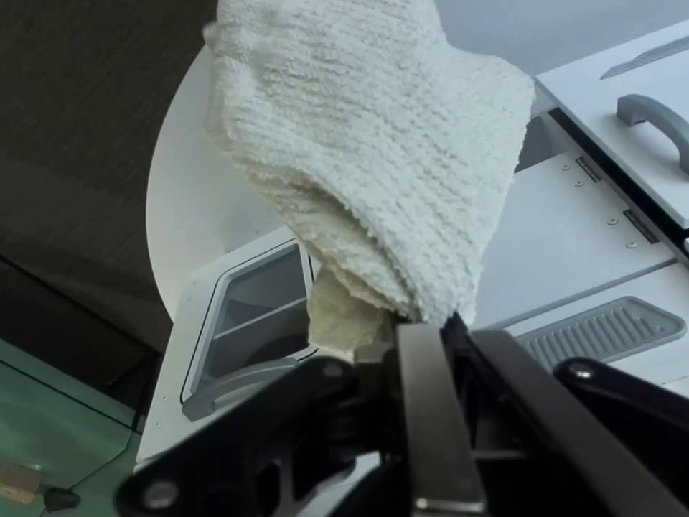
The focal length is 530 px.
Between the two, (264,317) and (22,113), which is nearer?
(264,317)

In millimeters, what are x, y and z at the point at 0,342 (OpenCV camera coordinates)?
(-1007, 247, 1504)

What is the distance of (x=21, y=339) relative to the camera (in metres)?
1.859

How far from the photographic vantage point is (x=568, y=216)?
0.458m

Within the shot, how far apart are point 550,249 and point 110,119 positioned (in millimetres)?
1309

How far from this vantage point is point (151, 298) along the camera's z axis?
70.09 inches

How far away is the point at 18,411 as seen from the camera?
1527mm

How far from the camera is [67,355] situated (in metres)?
1.914

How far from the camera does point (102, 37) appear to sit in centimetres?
128.3

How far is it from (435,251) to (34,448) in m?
1.905

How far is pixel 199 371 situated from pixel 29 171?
1.247 m

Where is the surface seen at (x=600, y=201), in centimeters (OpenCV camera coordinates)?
(21.5, -4.8, 45.3)

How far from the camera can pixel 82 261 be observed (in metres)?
1.681

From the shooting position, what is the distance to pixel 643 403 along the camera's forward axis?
11.2 cm

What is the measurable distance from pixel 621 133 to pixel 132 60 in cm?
122.4

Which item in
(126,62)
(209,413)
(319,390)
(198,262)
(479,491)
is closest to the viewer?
(479,491)

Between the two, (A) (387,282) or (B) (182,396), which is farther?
(B) (182,396)

